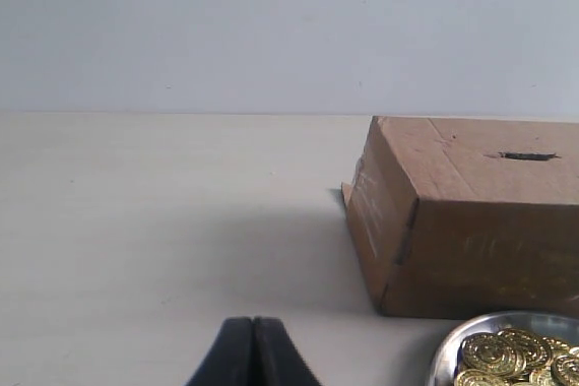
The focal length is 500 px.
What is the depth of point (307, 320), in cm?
36.8
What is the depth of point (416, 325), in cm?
37.0
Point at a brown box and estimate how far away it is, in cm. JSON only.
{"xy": [462, 207], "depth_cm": 31.8}
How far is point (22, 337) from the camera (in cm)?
34.2
